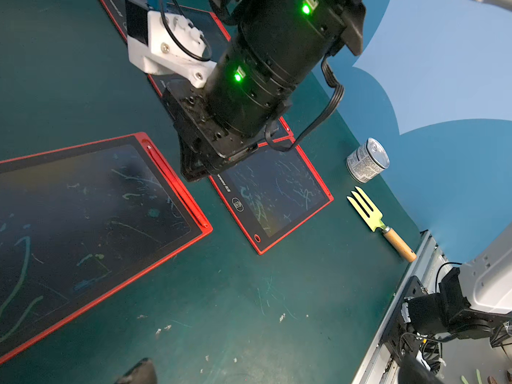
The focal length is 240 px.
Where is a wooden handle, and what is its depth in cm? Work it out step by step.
Location: (397, 242)
Edges: (385, 228), (413, 260)
Size in the image = sqrt((413 - 385)**2 + (260 - 228)**2) = 43 px
Actual size ~ 9.0 cm
Distance from the camera = focal length * actual size / size in the image = 240 * 9.0 / 43 = 50.2 cm
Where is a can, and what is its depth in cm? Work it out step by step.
Location: (368, 161)
Edges: (351, 174), (383, 148)
Size in the image = sqrt((383 - 351)**2 + (174 - 148)**2) = 41 px
Actual size ~ 8.9 cm
Distance from the camera = focal length * actual size / size in the image = 240 * 8.9 / 41 = 52.1 cm
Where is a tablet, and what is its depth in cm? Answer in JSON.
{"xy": [52, 226], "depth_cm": 21.4}
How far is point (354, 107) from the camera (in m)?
0.637
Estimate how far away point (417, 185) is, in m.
0.621
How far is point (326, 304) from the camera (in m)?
0.358
